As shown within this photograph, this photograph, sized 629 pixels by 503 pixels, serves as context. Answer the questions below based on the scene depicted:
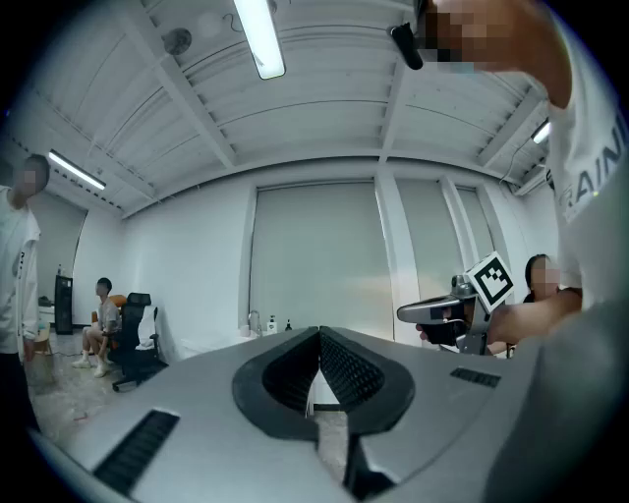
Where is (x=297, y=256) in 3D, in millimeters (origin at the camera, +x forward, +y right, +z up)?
(1639, -207, -52)

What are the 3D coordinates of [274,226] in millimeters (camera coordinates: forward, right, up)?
(1769, -506, 318)

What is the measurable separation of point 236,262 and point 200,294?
62.3cm

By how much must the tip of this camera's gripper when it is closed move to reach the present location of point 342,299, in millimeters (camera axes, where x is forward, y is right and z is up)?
(1367, 266, -432)

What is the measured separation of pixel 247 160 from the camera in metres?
1.64

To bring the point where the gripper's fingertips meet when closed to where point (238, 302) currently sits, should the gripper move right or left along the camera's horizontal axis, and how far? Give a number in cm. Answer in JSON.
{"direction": "left", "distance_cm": 80.3}

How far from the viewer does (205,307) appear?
4.581ft

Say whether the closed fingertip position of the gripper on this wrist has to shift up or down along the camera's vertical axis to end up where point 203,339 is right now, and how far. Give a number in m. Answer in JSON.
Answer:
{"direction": "down", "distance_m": 0.687}

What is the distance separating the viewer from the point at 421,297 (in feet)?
4.48

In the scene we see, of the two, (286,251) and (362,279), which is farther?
(286,251)

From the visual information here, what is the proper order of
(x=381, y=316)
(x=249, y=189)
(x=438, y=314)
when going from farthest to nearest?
(x=249, y=189) → (x=381, y=316) → (x=438, y=314)

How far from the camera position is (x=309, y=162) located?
176.2 cm

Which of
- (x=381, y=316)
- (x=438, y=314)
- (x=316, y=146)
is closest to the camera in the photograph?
(x=438, y=314)

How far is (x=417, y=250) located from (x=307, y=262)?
4.136 ft

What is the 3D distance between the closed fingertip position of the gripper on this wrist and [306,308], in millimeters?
1479

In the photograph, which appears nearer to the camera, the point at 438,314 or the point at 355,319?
the point at 438,314

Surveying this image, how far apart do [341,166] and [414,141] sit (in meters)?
1.06

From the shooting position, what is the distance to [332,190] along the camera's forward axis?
1.83 m

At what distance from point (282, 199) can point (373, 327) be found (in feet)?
6.10

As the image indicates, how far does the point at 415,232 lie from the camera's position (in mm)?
1553

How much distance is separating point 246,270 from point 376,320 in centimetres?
151.0

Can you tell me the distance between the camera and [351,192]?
1804mm

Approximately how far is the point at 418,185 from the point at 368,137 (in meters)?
0.94

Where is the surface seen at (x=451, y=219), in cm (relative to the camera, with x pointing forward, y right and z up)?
(154.6, 180.5, 43.6)

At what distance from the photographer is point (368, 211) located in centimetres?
171.0

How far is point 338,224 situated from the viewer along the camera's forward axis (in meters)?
1.70

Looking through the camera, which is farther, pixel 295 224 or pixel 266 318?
pixel 295 224
